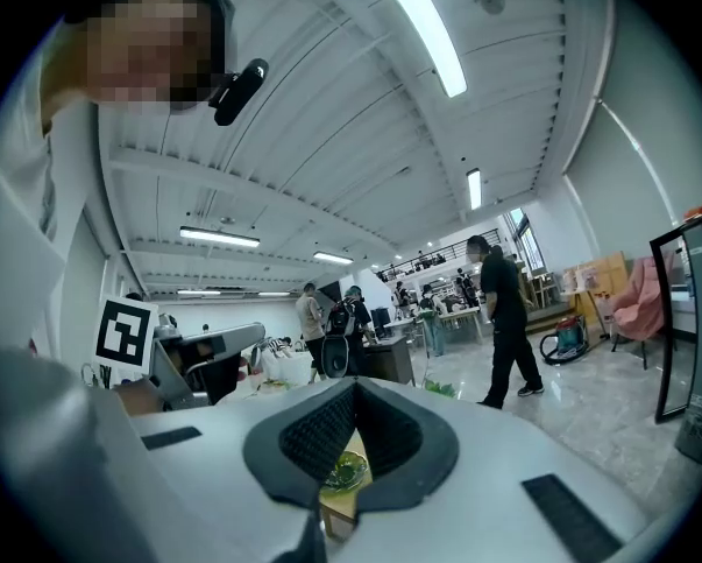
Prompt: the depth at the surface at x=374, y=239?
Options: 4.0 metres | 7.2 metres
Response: 4.0 metres

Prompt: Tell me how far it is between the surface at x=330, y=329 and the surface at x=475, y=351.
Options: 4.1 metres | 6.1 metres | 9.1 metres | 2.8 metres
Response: 2.8 metres

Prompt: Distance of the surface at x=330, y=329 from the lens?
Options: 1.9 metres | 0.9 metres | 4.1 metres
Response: 1.9 metres

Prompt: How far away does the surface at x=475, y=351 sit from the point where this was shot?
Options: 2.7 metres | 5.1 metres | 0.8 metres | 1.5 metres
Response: 2.7 metres

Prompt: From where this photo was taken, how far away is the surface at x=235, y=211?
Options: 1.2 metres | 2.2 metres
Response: 2.2 metres

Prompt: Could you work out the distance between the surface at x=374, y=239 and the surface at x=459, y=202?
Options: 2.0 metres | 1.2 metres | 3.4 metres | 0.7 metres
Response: 2.0 metres

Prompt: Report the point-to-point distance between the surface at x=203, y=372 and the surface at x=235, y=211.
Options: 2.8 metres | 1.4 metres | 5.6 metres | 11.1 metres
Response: 2.8 metres

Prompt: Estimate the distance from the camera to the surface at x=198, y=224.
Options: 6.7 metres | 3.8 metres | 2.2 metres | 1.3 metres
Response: 2.2 metres

